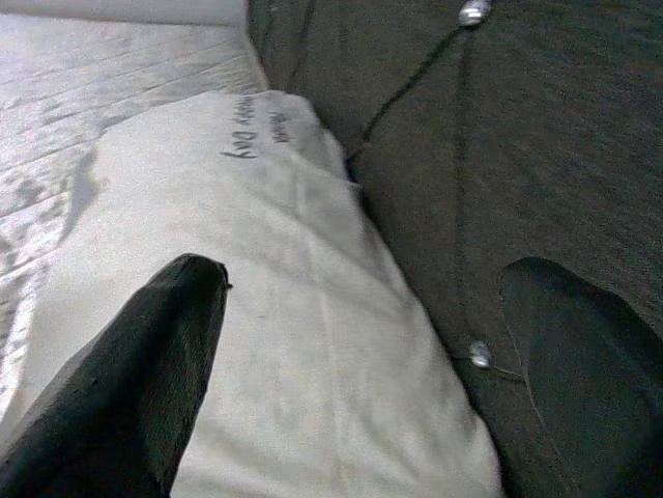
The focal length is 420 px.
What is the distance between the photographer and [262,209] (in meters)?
0.358

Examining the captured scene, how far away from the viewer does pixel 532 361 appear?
3.48 inches

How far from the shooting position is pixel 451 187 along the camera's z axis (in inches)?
12.09

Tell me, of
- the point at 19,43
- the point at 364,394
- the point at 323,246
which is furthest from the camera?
the point at 19,43

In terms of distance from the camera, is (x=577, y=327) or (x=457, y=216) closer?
(x=577, y=327)

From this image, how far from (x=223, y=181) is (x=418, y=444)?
0.265 m

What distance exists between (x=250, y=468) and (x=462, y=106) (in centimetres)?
26.2

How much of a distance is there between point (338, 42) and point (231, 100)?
0.149m

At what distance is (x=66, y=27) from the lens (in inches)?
42.79

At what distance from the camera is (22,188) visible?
618 millimetres

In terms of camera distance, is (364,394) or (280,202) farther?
(280,202)

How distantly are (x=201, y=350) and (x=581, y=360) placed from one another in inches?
2.72

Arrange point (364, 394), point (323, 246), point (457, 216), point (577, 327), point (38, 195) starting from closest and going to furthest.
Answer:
point (577, 327), point (364, 394), point (457, 216), point (323, 246), point (38, 195)

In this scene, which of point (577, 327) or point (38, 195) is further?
point (38, 195)

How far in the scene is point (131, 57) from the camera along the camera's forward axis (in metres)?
0.996

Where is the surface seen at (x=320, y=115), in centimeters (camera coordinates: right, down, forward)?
(-1.6, -18.6, 60.6)

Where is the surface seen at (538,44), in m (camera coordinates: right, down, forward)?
(0.109, -0.106, 0.222)

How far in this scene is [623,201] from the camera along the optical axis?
0.185 metres

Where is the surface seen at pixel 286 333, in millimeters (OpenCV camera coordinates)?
(-31, 59, 283)

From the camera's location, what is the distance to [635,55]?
17.5 centimetres

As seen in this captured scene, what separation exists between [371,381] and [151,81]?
2.926 ft

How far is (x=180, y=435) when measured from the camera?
0.249 feet
